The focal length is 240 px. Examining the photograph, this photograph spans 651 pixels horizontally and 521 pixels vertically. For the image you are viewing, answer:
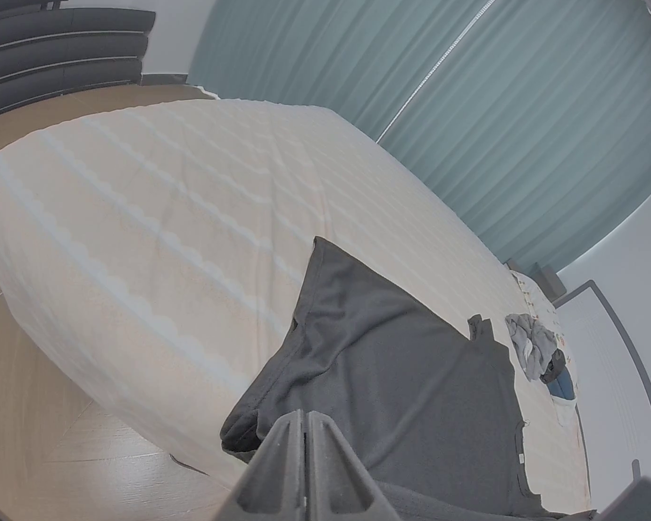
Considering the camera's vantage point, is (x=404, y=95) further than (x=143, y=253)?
Yes

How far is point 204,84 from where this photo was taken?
1807 millimetres

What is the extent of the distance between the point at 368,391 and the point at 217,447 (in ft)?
0.532

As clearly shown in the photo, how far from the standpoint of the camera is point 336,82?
1.464m

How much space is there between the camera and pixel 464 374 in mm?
374

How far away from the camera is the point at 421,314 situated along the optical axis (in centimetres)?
39.9

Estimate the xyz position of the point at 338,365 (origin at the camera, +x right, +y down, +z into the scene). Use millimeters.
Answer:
(15, 108, 238)

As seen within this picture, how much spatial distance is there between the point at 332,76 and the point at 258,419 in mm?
1874

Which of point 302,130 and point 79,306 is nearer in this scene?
point 79,306

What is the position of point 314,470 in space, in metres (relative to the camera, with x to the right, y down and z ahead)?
(-0.002, 0.057, 0.053)

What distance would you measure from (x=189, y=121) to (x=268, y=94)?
1.612 metres

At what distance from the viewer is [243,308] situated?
229 mm

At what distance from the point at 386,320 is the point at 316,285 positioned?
114mm

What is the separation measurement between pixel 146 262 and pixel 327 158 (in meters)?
0.550

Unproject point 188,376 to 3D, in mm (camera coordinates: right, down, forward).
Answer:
(-108, 91, 162)

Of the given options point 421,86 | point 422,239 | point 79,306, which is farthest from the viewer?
point 421,86

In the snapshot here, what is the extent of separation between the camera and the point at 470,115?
1.309 metres

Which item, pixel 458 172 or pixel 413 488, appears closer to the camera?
pixel 413 488

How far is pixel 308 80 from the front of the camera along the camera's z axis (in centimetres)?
151.3

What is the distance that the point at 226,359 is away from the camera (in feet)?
0.615

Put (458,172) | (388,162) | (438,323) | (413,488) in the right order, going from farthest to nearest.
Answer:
1. (458,172)
2. (388,162)
3. (438,323)
4. (413,488)

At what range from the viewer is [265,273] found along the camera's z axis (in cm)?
27.2
